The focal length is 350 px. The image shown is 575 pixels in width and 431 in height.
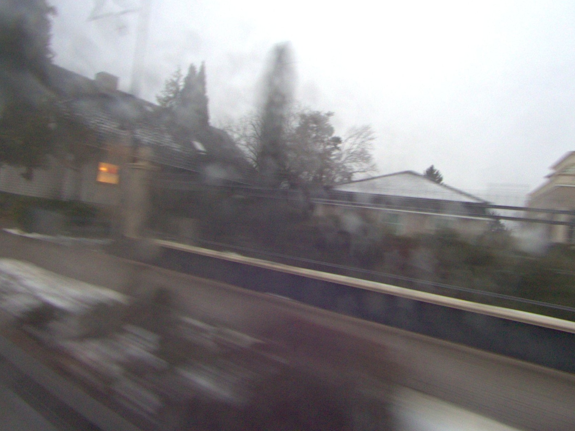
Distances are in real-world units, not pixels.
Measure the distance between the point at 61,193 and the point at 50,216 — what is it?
266 inches

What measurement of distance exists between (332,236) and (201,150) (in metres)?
18.3

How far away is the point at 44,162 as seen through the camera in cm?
1522

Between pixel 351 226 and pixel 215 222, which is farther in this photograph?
pixel 215 222

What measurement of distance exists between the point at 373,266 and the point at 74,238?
9.67 m

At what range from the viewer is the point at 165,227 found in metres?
9.84

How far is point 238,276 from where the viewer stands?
6807mm

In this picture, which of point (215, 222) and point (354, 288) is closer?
point (354, 288)

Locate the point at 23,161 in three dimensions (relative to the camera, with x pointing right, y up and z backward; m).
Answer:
(-10.00, 1.97, -14.23)

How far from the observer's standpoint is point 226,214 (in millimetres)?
12151

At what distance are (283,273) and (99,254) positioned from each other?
16.5 feet

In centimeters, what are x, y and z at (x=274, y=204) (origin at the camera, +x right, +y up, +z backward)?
(-29, 23, -807)

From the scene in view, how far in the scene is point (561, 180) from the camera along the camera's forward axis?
19528mm

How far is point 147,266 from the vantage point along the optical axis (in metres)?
7.97

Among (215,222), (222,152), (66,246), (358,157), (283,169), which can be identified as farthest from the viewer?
(358,157)

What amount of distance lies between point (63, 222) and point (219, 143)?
1734cm

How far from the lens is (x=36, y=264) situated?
6.86 meters

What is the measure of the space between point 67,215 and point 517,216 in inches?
480

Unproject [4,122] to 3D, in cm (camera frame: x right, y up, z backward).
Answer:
(-1015, 321, -1354)

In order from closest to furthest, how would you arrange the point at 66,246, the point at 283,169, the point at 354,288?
the point at 354,288 → the point at 283,169 → the point at 66,246

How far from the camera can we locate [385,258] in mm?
7373

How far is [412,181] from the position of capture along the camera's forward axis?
19284 mm

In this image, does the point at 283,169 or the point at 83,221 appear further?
the point at 83,221
